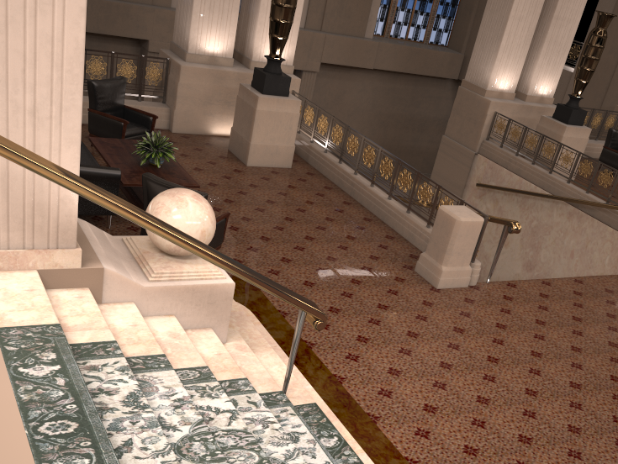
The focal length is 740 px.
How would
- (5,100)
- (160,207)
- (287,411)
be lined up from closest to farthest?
1. (5,100)
2. (287,411)
3. (160,207)

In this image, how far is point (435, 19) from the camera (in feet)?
71.9

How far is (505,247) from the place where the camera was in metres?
13.6

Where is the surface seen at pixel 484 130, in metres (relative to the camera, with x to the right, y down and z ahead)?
(3.28, -1.86, 14.17)

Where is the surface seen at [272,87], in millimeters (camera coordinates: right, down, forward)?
(-484, -1933, 10508)

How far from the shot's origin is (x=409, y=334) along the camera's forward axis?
6925 millimetres

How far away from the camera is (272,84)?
34.4ft

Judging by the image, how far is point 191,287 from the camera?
205 inches

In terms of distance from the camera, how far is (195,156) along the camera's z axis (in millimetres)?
10549

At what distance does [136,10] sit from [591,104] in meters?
10.6

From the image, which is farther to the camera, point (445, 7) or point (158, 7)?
point (445, 7)

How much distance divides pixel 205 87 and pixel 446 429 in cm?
728

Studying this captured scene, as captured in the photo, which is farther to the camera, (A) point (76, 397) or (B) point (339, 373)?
(B) point (339, 373)

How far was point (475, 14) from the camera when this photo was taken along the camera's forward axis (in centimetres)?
2163

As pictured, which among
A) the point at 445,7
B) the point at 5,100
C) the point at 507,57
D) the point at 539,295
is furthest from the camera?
the point at 445,7

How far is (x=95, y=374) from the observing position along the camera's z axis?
396 cm

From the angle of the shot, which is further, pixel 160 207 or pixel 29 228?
pixel 160 207

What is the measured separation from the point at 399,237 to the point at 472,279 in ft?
4.24

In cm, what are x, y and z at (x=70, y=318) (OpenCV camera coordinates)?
(-143, 52, 445)

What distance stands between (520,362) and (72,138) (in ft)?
14.7

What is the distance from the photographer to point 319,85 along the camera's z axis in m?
20.6

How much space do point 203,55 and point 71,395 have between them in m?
8.57

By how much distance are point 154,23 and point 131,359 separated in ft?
46.7
